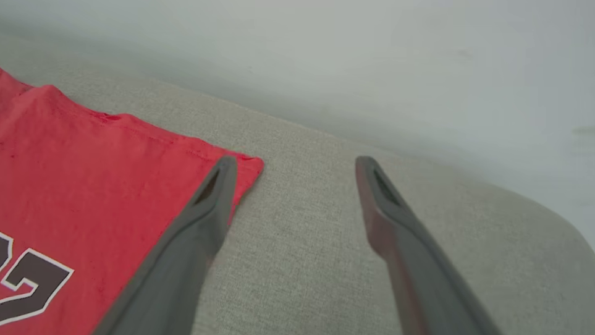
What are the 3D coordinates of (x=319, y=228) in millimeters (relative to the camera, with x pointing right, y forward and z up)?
(20, 276, -55)

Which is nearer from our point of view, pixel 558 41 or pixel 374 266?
pixel 374 266

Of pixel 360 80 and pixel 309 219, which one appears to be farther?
pixel 360 80

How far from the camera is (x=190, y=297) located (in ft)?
0.232

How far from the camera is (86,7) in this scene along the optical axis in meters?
0.449

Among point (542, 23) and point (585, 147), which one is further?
point (585, 147)

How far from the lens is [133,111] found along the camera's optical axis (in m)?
0.328

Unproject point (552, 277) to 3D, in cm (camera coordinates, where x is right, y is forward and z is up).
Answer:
(24.8, 29.3, -10.8)

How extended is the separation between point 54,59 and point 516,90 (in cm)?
59.3

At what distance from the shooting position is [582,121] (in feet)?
1.236

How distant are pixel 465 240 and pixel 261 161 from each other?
215 millimetres

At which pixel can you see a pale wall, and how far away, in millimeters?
(332, 21), 367 millimeters

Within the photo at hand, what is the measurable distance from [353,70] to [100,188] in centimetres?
33.2

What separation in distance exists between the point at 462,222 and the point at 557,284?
103mm

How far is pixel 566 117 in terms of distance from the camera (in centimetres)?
38.1

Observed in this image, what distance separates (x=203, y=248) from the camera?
79 mm

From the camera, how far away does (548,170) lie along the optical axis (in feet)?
1.498

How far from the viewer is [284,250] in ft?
0.849
